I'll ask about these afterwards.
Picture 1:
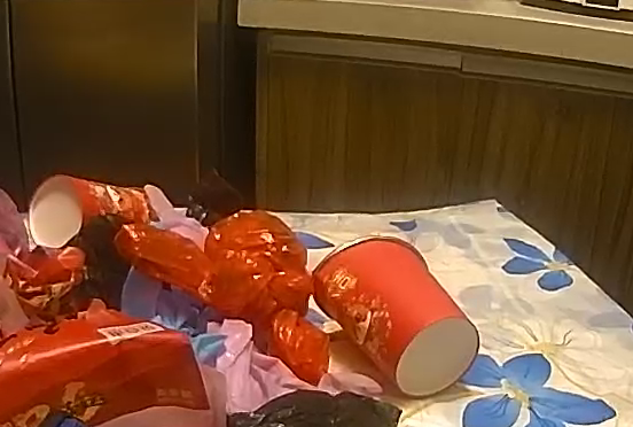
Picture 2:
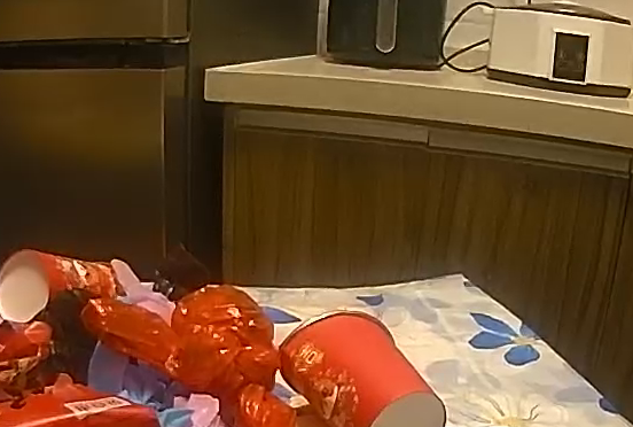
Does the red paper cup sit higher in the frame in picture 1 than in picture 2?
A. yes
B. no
A.
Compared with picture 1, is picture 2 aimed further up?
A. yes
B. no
A.
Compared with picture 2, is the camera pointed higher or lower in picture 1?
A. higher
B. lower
B.
